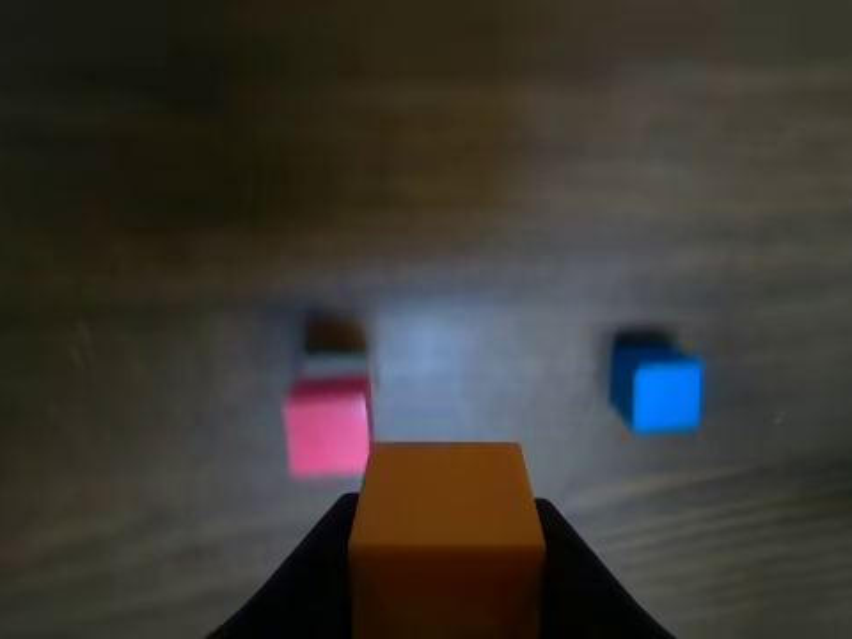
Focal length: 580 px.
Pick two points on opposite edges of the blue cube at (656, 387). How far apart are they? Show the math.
True span ≈ 3.6 cm
Edges: (656, 343), (656, 432)
Apparent span = 432 − 343 = 89 px
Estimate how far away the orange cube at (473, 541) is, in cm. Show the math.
True span ≈ 2.7 cm
Edges: (350, 541), (544, 541)
Apparent span = 544 − 350 = 194 px
Depth = focal length × true span / apparent span = 580 × 2.7 / 194 = 8.1 cm
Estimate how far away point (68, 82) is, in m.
0.200
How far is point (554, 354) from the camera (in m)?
0.234
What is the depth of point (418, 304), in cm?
22.5
